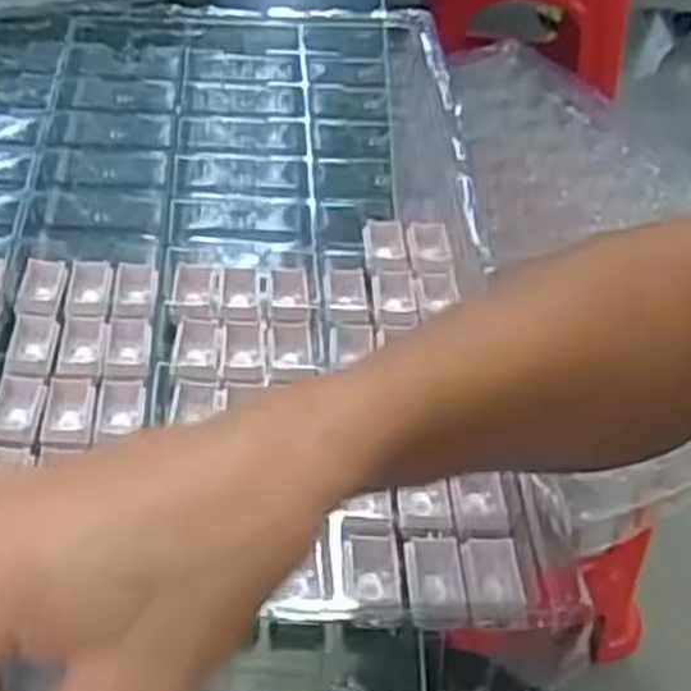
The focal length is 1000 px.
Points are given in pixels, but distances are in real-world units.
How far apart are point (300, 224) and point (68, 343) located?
0.506 ft

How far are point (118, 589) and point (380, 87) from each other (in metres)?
0.527

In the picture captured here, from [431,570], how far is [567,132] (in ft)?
2.361

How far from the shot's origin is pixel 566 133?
1033 mm

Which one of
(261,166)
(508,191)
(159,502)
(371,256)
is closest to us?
(159,502)

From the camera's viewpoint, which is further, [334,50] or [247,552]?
[334,50]

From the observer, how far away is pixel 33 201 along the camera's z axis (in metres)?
0.541

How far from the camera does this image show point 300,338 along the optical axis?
504 millimetres

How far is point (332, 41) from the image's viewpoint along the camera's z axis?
2.342ft

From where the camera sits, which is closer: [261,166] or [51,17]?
[261,166]

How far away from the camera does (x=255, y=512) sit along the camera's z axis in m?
0.252

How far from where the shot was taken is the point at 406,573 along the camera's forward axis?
1.361 feet

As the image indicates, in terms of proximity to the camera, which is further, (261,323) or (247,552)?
(261,323)

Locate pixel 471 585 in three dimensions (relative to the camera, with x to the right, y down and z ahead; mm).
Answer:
(51, 98, 416)

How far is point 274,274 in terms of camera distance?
1.766 ft

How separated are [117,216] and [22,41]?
22.4 centimetres

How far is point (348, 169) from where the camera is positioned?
614mm

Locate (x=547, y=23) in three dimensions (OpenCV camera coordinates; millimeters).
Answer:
(437, -706, 2258)

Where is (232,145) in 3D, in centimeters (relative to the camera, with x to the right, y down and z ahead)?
(-7.2, -12.7, 63.3)

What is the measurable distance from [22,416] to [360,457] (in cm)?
23.7

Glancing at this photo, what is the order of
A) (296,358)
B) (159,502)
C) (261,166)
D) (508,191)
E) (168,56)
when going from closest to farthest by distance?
1. (159,502)
2. (296,358)
3. (261,166)
4. (168,56)
5. (508,191)

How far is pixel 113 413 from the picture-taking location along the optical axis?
46.5 cm

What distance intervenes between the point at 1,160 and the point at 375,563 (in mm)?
355
